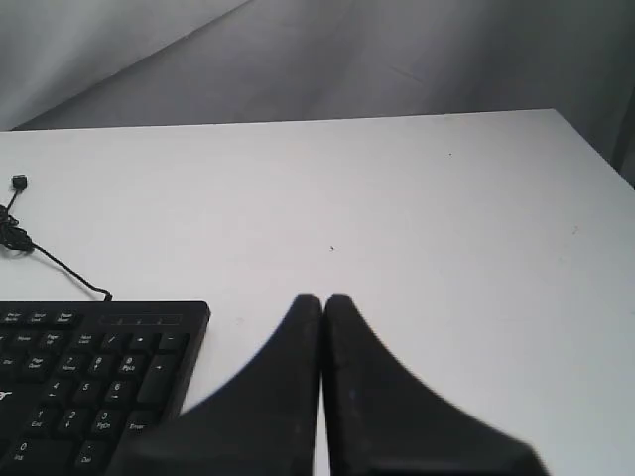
The actual distance between the point at (246, 329) and the point at (547, 294) is close to 218 mm.
In the comparison between the point at (246, 329) and the point at (443, 61), the closer to the camera is the point at (246, 329).
The distance from the camera to the point at (50, 121) is 911 mm.
Depth-wise, the point at (476, 30) exceeds the point at (547, 294) by 428 mm.
Relative to the point at (564, 138), the point at (206, 66) is further back by 268 mm.
